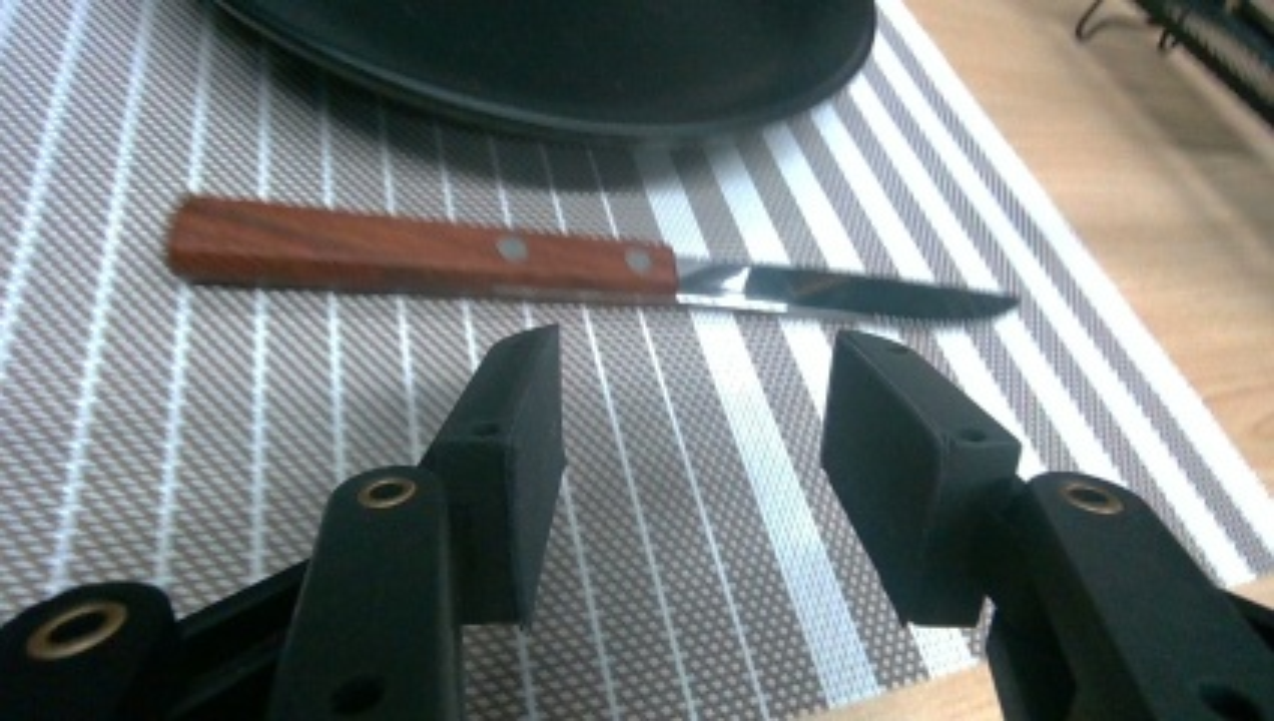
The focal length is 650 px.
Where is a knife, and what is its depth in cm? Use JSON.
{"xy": [241, 241], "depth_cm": 12.0}
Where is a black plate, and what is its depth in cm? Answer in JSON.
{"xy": [662, 70], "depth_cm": 18.5}
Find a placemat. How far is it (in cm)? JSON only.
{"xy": [199, 401], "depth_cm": 11.2}
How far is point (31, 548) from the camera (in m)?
0.10
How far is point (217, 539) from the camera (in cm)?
10.2
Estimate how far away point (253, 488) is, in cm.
10.7
